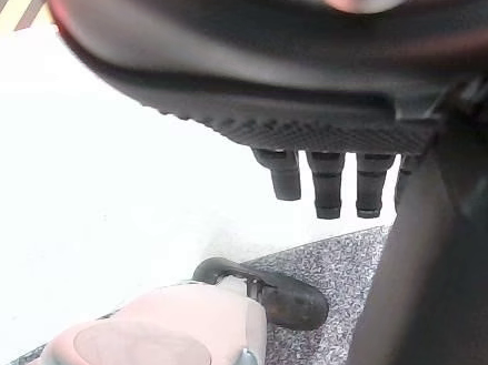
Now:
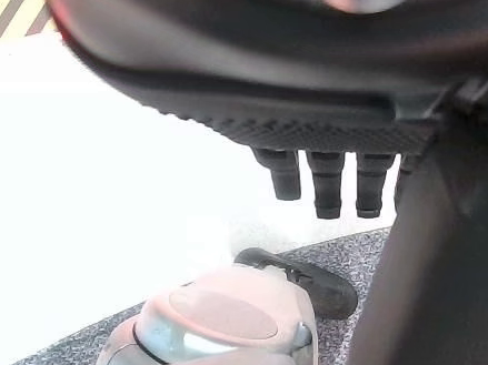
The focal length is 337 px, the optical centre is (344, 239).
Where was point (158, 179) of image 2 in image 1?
[111, 188]
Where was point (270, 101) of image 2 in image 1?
on the gripper
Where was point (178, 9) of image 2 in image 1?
on the gripper
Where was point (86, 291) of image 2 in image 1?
[37, 309]
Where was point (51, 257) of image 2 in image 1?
[0, 275]
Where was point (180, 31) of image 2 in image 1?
on the gripper
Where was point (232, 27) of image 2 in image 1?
on the gripper
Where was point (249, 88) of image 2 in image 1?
on the gripper
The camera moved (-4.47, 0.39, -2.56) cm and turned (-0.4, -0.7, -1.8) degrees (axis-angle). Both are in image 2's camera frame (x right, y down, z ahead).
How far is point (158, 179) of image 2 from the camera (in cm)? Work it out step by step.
Same point in image 1: (111, 188)
Lens distortion: small
Corrected for the turn = (111, 188) rotated by (0.4, 0.7, 1.8) degrees = (119, 179)
Shift in x = 119 - 158 = -39 px
Pixels from centre = 119 - 344 = -225 px
Depth = (focal length · move right - pixels from centre · move ahead) / shift = (337 · (-4.47) - (-225) · (-2.56)) / (-39) = (-1506.39 - 576) / (-39) = -2082.39 / (-39) = 53.4 cm
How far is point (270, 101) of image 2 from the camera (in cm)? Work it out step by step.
Same point in image 1: it moves with the camera, so can't triangulate
Depth by eye ≈ 5.9 cm
